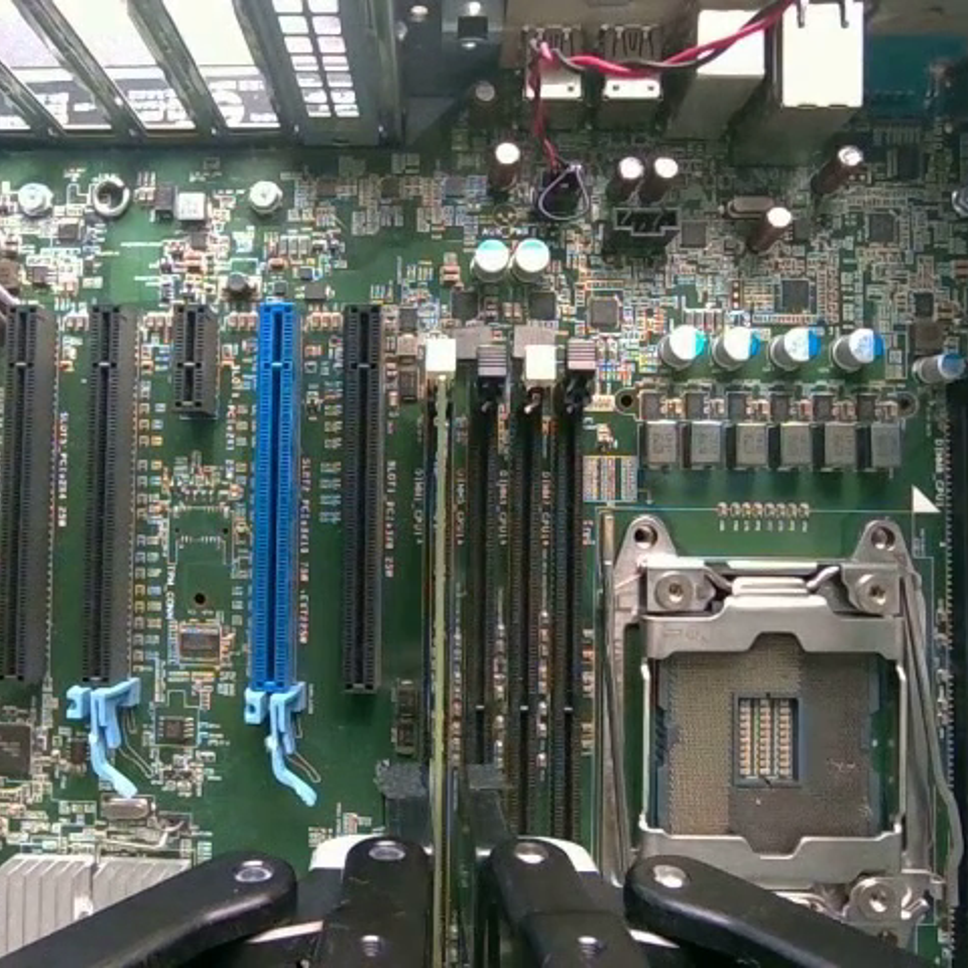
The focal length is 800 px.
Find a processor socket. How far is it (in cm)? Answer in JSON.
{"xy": [759, 737], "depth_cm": 18.8}
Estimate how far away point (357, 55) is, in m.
0.162
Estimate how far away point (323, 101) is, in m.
0.180
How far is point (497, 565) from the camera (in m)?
0.193
